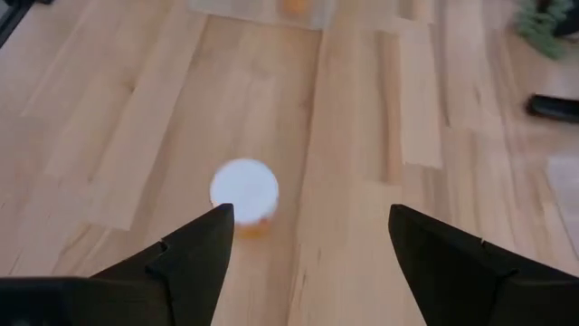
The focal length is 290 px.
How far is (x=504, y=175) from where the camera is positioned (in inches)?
11.43

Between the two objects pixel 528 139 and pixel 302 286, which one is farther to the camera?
pixel 528 139

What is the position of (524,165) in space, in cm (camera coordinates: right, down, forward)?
(24.1, 0.0, 29.7)

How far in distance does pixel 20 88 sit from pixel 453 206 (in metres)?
0.437

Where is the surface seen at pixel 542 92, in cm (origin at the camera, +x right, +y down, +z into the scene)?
(29.7, -8.4, 33.9)

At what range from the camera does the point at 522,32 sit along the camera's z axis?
37.4 centimetres

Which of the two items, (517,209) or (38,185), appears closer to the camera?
(38,185)

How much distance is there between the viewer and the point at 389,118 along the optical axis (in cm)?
30.8

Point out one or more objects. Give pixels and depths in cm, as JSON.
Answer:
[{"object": "bottle", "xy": [244, 195], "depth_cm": 19.3}]

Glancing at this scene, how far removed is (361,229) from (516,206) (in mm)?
156

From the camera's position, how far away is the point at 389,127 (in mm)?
303

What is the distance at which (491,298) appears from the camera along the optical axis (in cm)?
6.1

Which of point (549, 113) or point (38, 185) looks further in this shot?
point (549, 113)

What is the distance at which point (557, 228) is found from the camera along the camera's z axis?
0.271 m

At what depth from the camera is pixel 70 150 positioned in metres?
0.266

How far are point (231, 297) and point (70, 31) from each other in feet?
1.097

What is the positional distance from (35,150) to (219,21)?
0.231 m

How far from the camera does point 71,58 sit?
1.012ft
